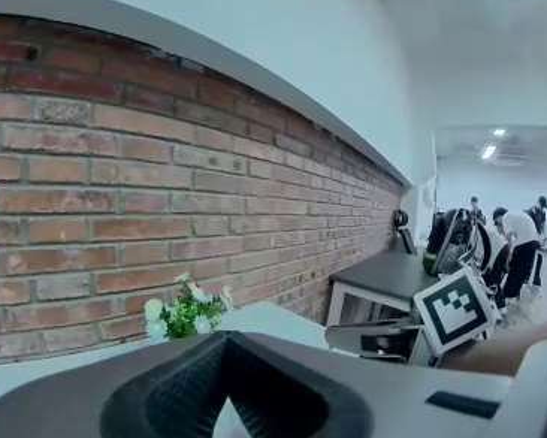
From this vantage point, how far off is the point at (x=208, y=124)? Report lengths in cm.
54.5 cm.
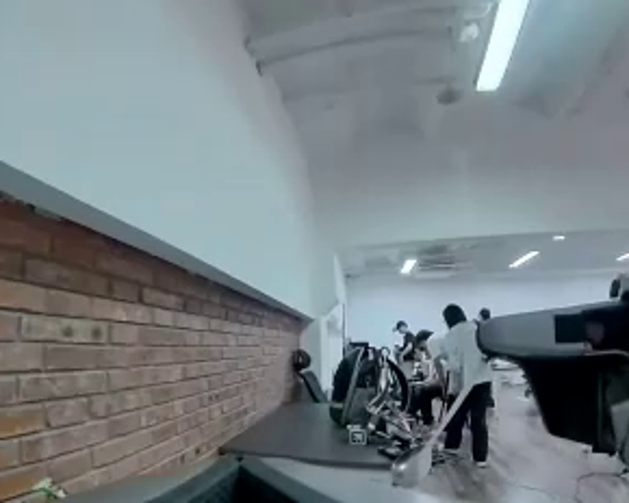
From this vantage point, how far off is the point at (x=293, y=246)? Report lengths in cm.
227.3 cm.
